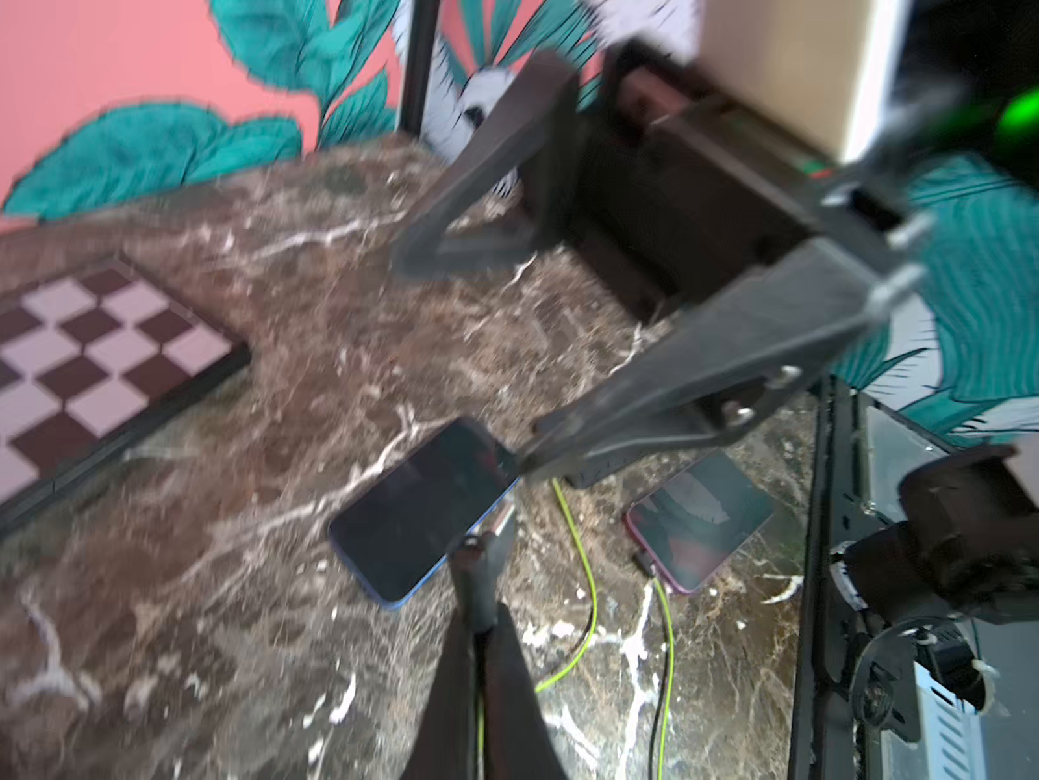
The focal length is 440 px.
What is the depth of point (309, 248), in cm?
47.3
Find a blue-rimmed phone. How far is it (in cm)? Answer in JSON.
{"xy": [423, 506], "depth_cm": 32.3}
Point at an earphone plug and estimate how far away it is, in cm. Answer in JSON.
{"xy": [485, 555], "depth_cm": 7.8}
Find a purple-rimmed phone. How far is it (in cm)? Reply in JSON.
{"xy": [698, 519], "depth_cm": 37.4}
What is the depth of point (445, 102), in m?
0.730
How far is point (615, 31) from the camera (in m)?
0.549
